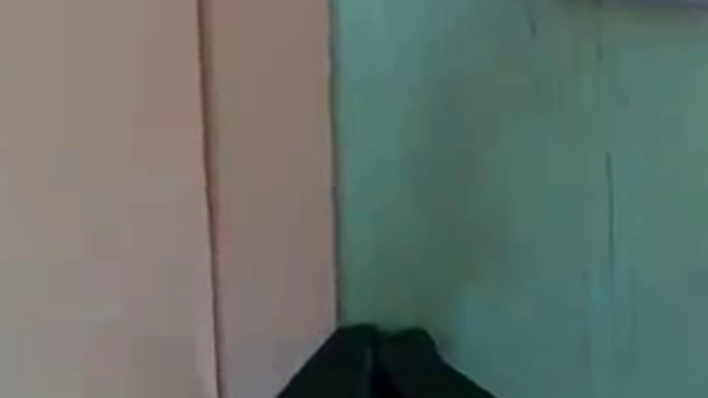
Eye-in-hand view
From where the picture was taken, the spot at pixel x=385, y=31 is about 10cm away.
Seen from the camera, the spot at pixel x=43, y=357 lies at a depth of 11cm.
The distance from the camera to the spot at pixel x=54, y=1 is 10cm.
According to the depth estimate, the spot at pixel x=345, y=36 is 10cm from the camera.
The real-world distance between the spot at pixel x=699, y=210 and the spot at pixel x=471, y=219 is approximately 3cm.
